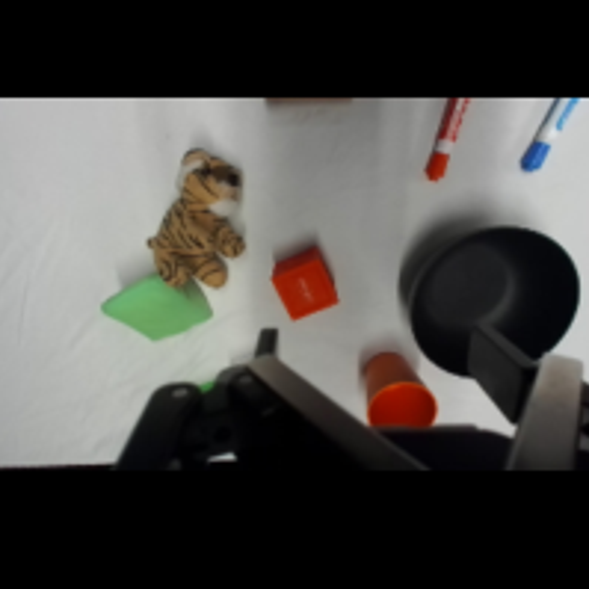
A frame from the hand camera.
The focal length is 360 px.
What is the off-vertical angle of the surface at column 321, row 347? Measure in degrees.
Roughly 90 deg
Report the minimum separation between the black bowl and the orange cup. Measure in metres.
Roughly 0.021 metres
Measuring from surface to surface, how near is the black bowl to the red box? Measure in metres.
Roughly 0.076 metres
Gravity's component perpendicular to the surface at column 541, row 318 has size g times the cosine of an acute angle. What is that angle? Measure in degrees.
Roughly 65 deg
